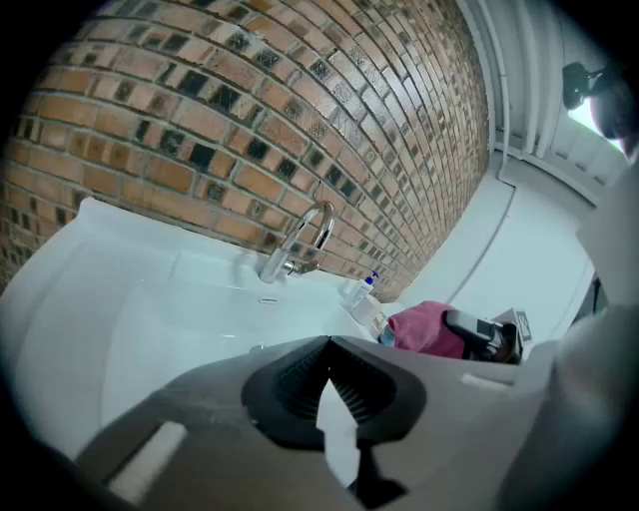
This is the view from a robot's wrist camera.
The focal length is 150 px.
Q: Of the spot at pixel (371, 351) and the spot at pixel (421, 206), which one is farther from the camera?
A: spot at pixel (421, 206)
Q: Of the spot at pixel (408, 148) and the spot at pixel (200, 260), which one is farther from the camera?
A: spot at pixel (408, 148)
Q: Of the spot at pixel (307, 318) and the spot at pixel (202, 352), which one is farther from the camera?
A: spot at pixel (307, 318)
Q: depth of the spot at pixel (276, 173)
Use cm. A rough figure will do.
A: 33
